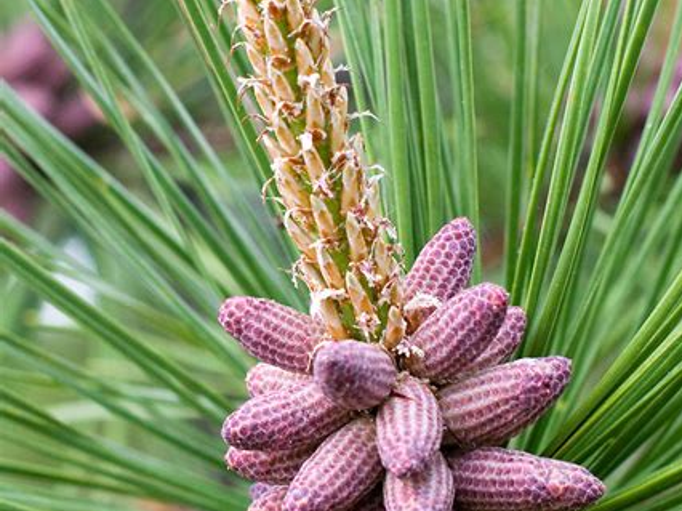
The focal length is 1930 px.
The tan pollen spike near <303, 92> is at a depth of 310 millimeters.
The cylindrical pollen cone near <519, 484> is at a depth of 324 millimeters.
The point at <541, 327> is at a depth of 352 millimeters.
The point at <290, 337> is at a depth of 337 millimeters.
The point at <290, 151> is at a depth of 316 millimeters.
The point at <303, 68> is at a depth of 308 millimeters.
